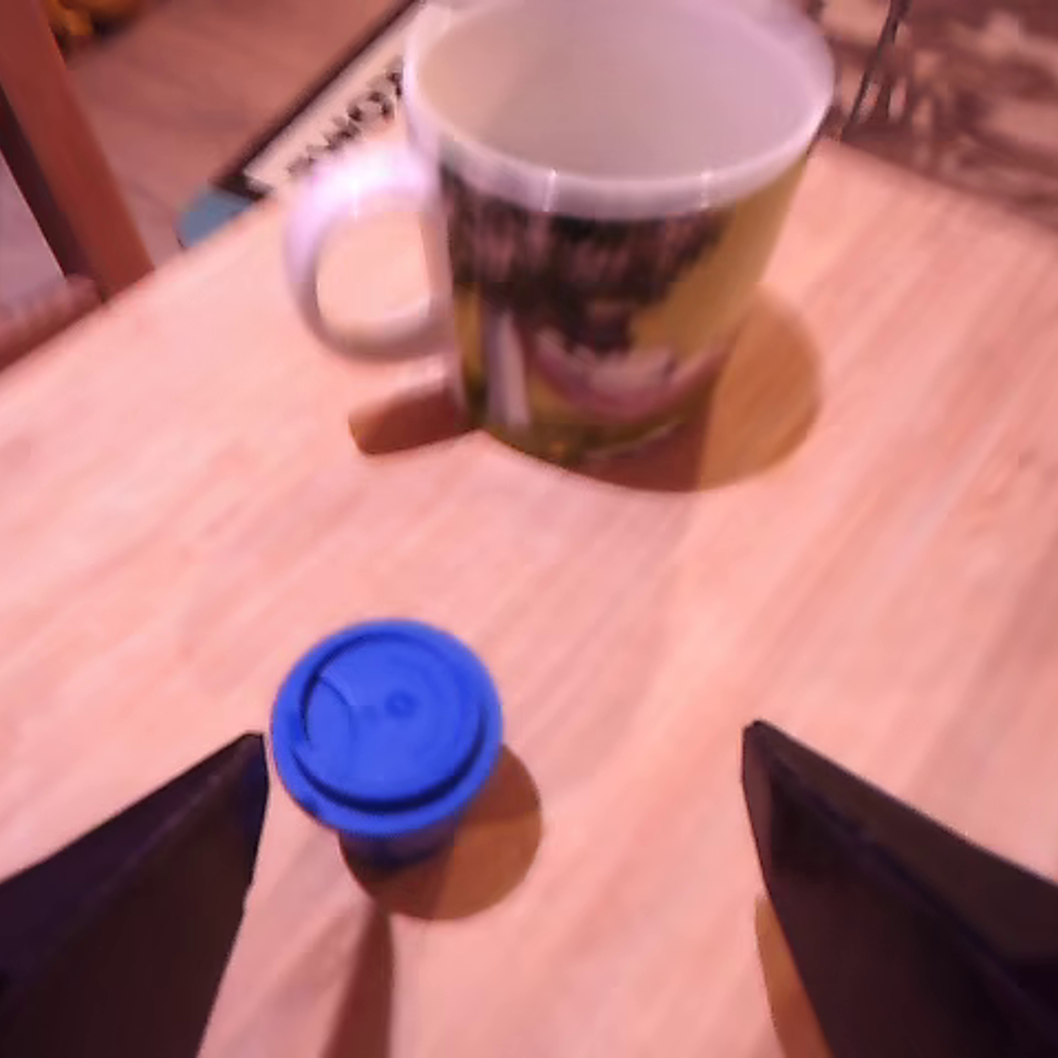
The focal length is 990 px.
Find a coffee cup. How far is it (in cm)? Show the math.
Location: (598, 303)
Opposite edges: (404, 94), (756, 281)
Apparent size = sqrt((756 - 404)**2 + (281 - 94)**2) = 399 px
Real size ~ 7.7 cm
Depth = focal length * real size / apparent size = 990 * 7.7 / 399 = 19.1 cm
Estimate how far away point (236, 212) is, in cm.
137.1
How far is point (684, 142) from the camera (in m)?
0.226
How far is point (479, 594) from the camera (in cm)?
21.3
